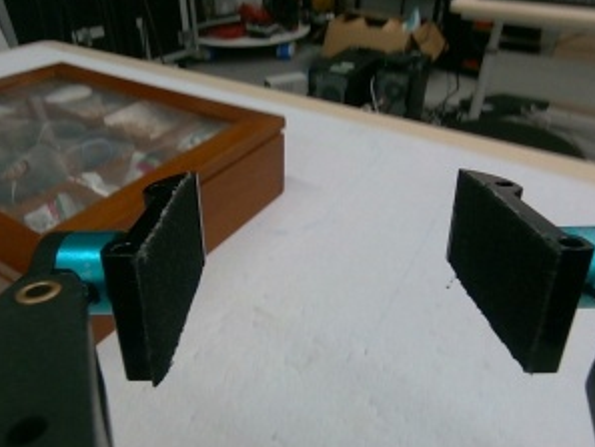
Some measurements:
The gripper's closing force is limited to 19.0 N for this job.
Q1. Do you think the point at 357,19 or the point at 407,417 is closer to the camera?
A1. the point at 407,417

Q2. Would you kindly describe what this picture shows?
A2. Two black gripper fingers with teal parts are held open over a white tabletop, with a wooden case with a clear top on the left and a cluttered room behind.

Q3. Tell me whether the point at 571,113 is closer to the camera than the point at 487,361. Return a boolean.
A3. false

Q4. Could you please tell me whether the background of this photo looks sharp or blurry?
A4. The background looks rather blurry.

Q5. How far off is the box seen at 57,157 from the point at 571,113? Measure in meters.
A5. 2.53 meters

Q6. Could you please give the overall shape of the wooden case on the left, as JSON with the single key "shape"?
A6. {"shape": "rectangular"}

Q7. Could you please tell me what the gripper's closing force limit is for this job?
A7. The closing force limit is 19.0 N.

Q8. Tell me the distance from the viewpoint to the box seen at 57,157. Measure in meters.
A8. 0.28 meters

